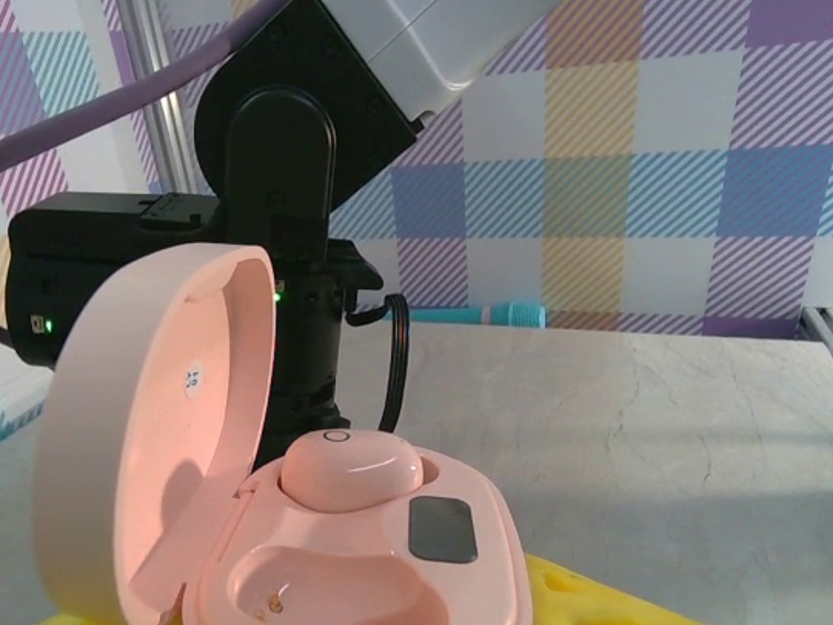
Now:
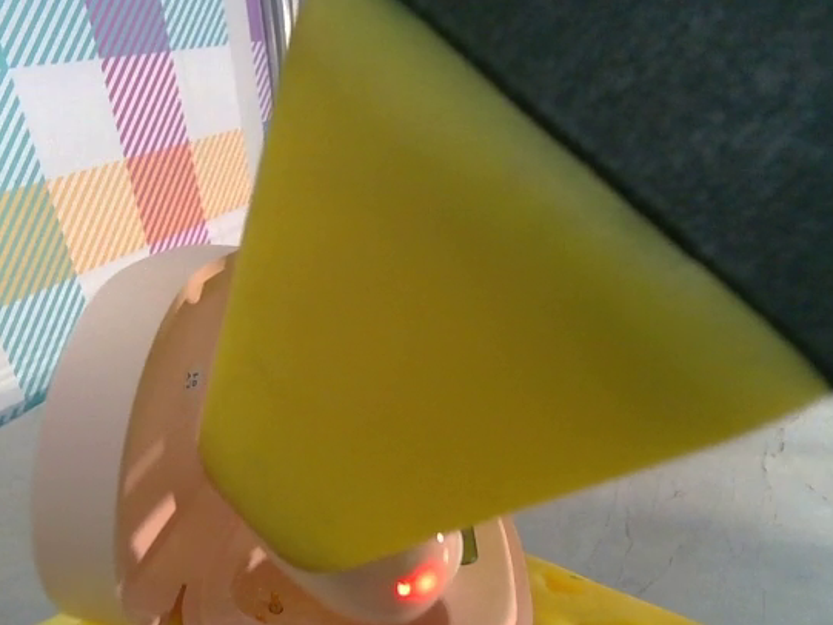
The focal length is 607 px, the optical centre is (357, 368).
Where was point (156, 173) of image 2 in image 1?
hidden
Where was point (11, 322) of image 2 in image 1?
out of view
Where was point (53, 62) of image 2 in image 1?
out of view
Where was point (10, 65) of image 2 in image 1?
out of view
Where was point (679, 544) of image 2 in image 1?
[541, 518]
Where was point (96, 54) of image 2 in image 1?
out of view
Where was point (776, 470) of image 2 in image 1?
[617, 446]
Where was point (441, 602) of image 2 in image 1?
moved
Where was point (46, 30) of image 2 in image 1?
out of view
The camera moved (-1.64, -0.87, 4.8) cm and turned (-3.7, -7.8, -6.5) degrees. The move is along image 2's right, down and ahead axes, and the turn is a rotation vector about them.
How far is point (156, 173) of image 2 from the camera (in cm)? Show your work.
Match in image 1: hidden, so can't triangulate
Estimated depth: about 62.2 cm
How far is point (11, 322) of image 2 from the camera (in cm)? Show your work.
Match in image 1: out of view, so can't triangulate
Estimated depth: about 51.8 cm
